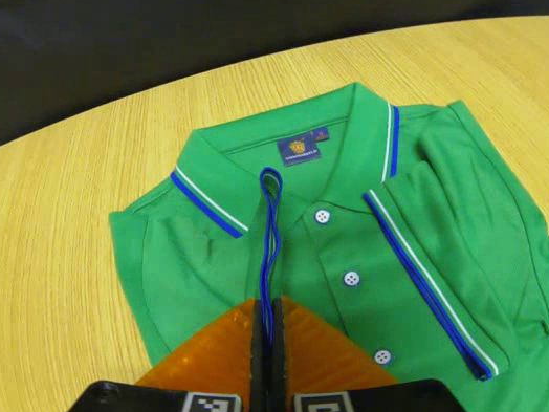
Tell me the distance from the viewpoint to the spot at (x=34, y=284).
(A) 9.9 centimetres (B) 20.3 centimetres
B

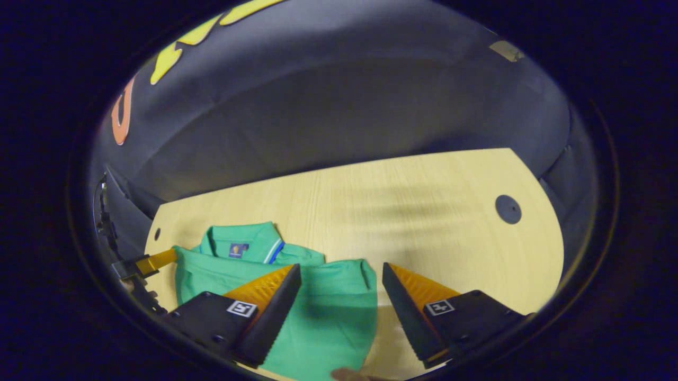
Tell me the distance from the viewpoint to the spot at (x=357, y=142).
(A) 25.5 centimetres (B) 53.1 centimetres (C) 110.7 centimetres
A

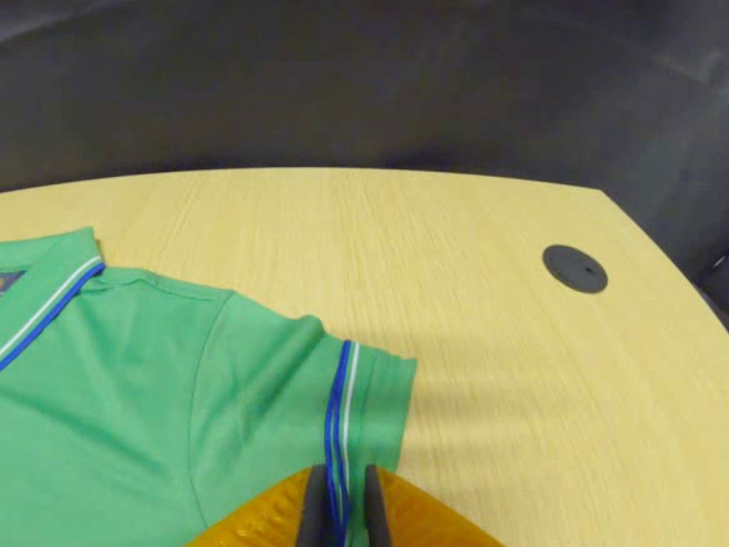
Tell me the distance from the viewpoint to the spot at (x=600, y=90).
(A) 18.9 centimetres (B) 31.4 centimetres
B

